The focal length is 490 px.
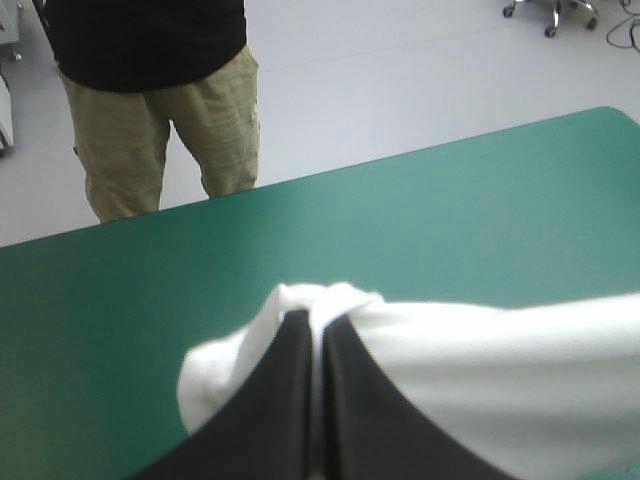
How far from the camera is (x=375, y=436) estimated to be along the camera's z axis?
0.07 m

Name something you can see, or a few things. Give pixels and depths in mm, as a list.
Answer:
- teal-green cover (450, 200): 741 mm

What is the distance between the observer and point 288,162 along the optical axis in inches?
75.23

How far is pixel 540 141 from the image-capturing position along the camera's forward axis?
834 mm

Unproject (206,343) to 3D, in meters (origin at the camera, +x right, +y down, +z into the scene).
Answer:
(-0.127, 0.149, 0.577)

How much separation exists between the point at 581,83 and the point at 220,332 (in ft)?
7.52

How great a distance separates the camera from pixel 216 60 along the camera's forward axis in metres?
0.88

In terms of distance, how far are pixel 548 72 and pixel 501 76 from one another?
0.23m

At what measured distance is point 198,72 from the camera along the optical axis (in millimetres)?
868

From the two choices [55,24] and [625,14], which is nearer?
[55,24]

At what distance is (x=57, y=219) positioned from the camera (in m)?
1.75

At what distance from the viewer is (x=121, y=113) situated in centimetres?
89.1

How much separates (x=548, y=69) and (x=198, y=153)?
1.99 metres

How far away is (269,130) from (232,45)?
115.9 cm

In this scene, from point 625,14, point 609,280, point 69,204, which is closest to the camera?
point 609,280

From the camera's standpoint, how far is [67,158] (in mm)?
1974

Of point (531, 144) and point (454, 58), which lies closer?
point (531, 144)

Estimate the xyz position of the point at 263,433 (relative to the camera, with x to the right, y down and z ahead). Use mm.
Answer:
(-7, 30, 69)
